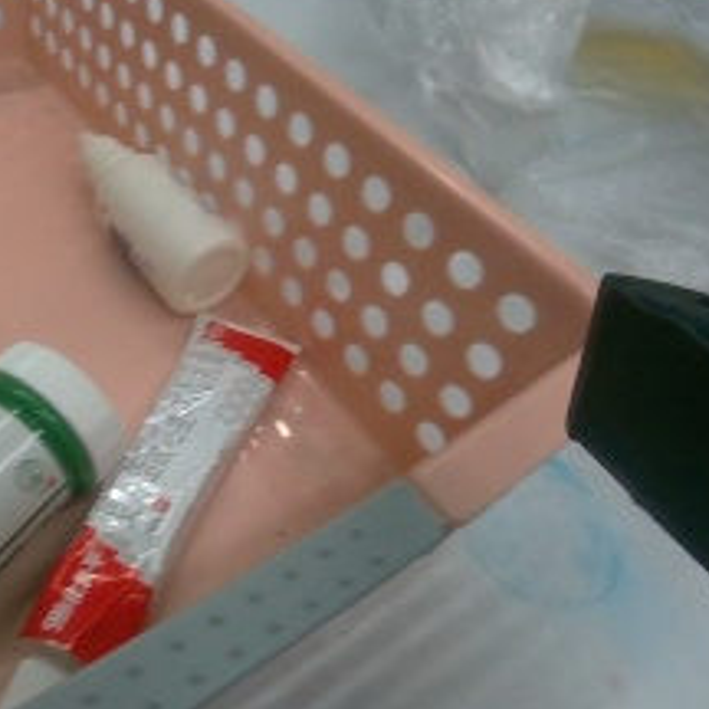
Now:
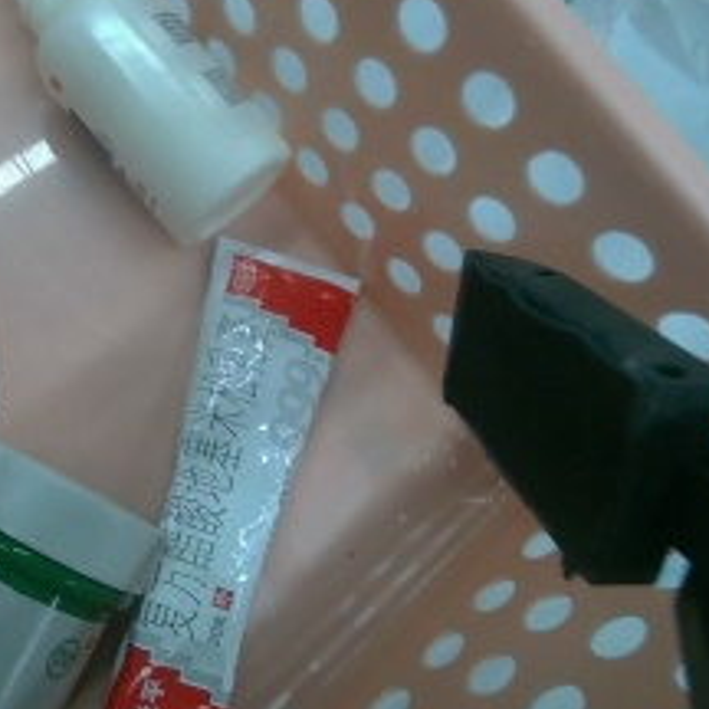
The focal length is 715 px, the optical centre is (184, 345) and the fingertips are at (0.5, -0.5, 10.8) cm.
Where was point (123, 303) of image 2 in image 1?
[125, 346]
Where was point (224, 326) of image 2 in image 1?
[194, 354]
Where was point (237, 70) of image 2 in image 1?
[218, 206]
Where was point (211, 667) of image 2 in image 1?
[144, 553]
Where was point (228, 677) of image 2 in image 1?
[156, 563]
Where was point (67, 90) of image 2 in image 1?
[108, 211]
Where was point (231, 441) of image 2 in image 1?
[187, 415]
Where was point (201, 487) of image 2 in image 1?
[159, 437]
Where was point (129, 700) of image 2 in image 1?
[74, 562]
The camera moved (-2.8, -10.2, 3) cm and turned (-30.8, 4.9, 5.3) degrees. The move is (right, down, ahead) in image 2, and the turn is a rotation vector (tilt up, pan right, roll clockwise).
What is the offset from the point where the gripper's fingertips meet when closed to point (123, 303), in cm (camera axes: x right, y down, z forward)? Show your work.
Same point in image 1: (125, 346)
Lens distortion: small
Without the rotation = (125, 346) rotated by (30.8, -4.9, -5.3) degrees = (27, -72)
Parallax in y = -72 - 303 = -375 px
Pixels from centre = -72 - 345 = -417 px
Depth = (focal length * move down - pixels from centre * move ahead) / parallax = (715 * (-10.2) - (-417) * 3) / (-375) = (-7293 - (-1251)) / (-375) = -6042 / (-375) = 16.1 cm
Right of the camera = (x - centre x) * depth / focal length = (123 - 184) * 16.1 / 715 = -1.4 cm
Down from the camera = (y - centre y) * depth / focal length = (303 - 345) * 16.1 / 715 = -0.9 cm
From the fingertips = (right, down, depth) - fingertips = (-1.4, -0.9, 16.1) - (0.5, -0.5, 10.8) = (-1.9, -0.4, 5.3) cm
Between the fingers? no
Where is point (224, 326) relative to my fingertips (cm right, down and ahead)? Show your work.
Same point in image 1: (194, 354)
Lens distortion: small
Without the rotation = (194, 354) rotated by (30.8, -4.9, -5.3) degrees = (109, -67)
Parallax in y = -67 - 326 = -393 px
Pixels from centre = -67 - 345 = -412 px
Depth = (focal length * move down - pixels from centre * move ahead) / parallax = (715 * (-10.2) - (-412) * 3) / (-393) = (-7293 - (-1236)) / (-393) = -6057 / (-393) = 15.4 cm
Right of the camera = (x - centre x) * depth / focal length = (224 - 184) * 15.4 / 715 = 0.9 cm
Down from the camera = (y - centre y) * depth / focal length = (326 - 345) * 15.4 / 715 = -0.4 cm
From the fingertips = (right, down, depth) - fingertips = (0.9, -0.4, 15.4) - (0.5, -0.5, 10.8) = (0.4, 0.1, 4.6) cm
Between the fingers? no
